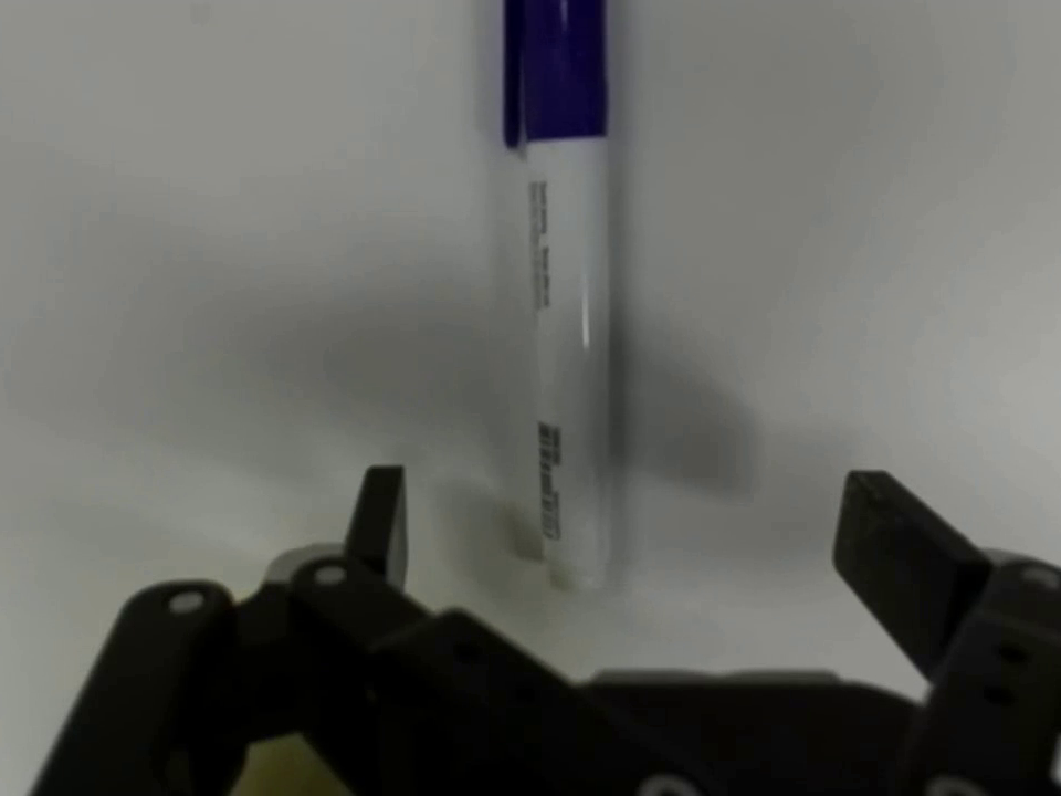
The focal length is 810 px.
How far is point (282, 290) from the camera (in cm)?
17.0
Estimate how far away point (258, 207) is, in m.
0.17
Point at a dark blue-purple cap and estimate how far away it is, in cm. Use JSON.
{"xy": [552, 64], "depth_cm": 14.5}
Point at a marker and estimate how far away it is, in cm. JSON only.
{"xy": [571, 161], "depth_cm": 14.9}
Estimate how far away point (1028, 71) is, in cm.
15.7
